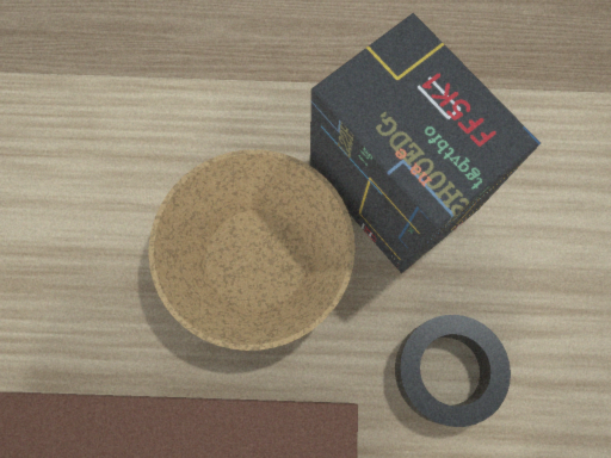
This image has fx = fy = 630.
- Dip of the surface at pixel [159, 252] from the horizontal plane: 56 deg
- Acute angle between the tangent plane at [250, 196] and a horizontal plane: 55 deg
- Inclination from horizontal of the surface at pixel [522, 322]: 0 deg
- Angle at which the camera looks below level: 75 deg
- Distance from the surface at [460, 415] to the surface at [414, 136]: 12.9cm
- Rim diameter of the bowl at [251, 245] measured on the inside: 8.9cm
